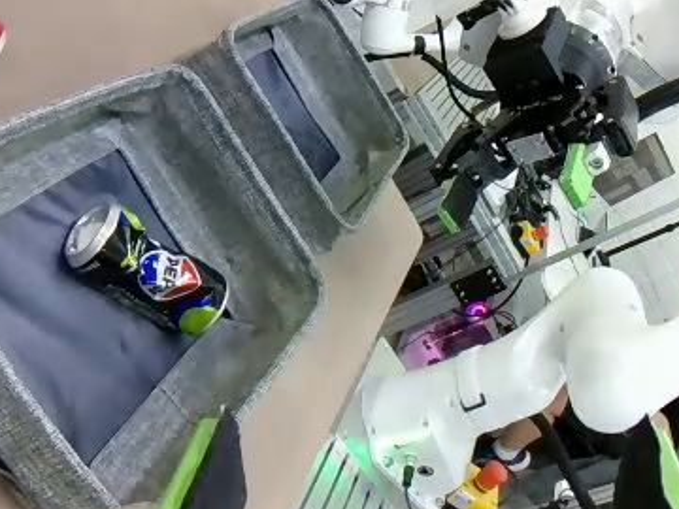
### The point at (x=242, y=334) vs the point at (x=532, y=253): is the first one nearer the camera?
yes

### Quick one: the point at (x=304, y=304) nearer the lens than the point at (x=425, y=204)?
yes

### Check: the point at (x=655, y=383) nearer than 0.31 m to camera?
no

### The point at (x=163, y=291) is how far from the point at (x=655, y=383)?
0.540 m

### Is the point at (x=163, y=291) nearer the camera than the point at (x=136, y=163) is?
yes

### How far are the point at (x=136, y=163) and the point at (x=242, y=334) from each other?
0.162 m

